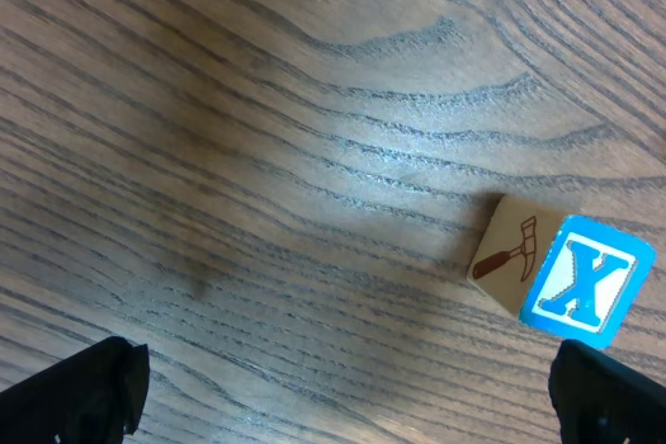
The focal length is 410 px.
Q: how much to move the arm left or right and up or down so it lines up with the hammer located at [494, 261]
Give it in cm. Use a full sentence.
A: The planar move that aligns the end effector with the hammer located at [494, 261] is 5 cm right and 1 cm up.
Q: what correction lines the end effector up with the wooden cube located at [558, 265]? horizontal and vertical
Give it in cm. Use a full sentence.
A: To point right at the wooden cube located at [558, 265], I need to shift 6 cm right and 1 cm up.
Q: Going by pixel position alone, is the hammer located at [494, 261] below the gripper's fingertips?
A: No.
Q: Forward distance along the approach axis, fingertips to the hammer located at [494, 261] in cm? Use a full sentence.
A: In the pointing direction, the distance still to close between the jaws and the hammer located at [494, 261] is 3 cm.
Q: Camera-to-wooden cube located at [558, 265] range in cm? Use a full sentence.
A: The wooden cube located at [558, 265] sits 10 cm from the camera.
